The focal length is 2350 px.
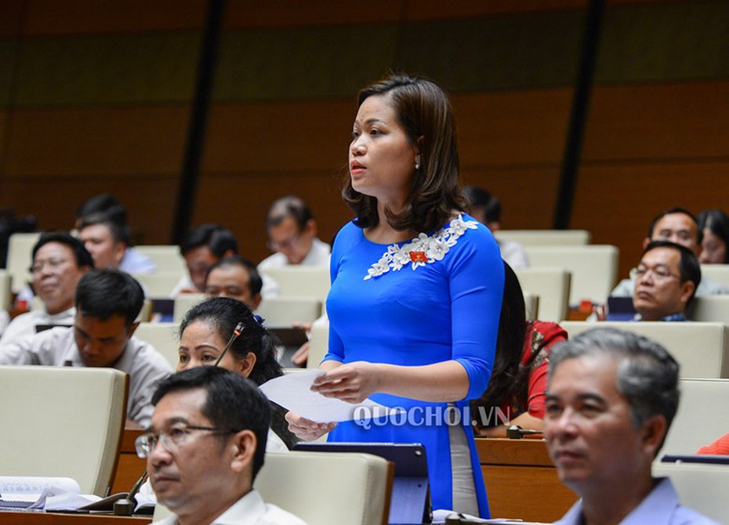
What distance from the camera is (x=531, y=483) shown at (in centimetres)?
566

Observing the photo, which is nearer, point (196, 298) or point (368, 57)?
point (196, 298)

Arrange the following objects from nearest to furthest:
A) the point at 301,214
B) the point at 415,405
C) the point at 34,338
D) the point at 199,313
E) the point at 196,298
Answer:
the point at 415,405
the point at 199,313
the point at 34,338
the point at 196,298
the point at 301,214

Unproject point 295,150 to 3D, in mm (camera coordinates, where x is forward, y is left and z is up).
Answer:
(15242, 451, 731)

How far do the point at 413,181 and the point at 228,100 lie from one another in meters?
11.4

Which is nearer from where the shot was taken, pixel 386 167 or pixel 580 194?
pixel 386 167

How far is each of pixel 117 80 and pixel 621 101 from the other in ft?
12.7

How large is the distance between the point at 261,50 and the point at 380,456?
11753 mm

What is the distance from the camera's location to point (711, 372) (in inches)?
261

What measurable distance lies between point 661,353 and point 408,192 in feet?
3.78

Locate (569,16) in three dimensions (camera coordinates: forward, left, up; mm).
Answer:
(13852, -1210, 1451)

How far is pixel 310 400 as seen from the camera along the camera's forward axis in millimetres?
3842

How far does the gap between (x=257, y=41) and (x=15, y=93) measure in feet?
6.33

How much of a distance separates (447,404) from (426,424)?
0.24ft

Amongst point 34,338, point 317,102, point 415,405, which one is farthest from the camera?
point 317,102

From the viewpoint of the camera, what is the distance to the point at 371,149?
404 cm

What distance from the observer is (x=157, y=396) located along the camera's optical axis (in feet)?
12.7

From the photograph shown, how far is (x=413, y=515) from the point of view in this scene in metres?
3.65

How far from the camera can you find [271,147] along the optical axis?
15328 millimetres

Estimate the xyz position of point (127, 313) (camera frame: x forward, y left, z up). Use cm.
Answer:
(732, 74, -16)

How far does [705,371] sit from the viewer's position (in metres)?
6.65

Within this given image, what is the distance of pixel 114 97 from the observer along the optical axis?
15828 millimetres

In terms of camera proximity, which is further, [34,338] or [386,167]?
[34,338]
